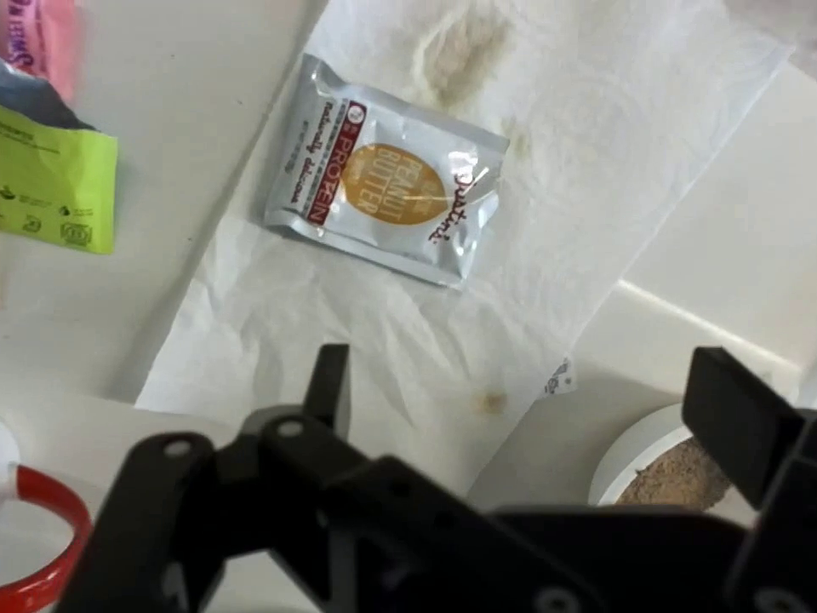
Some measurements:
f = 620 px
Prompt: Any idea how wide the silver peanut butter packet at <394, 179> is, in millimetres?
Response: ~68 millimetres

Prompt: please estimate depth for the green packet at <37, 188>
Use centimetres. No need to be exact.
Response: ~24 centimetres

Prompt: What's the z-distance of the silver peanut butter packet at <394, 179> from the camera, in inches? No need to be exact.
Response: ~10 inches

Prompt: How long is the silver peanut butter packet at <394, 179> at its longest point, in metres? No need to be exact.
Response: ~0.10 metres

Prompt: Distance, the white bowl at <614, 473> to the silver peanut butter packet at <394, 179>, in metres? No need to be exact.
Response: ~0.17 metres

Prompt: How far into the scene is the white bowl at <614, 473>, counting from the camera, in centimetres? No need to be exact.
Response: ~29 centimetres

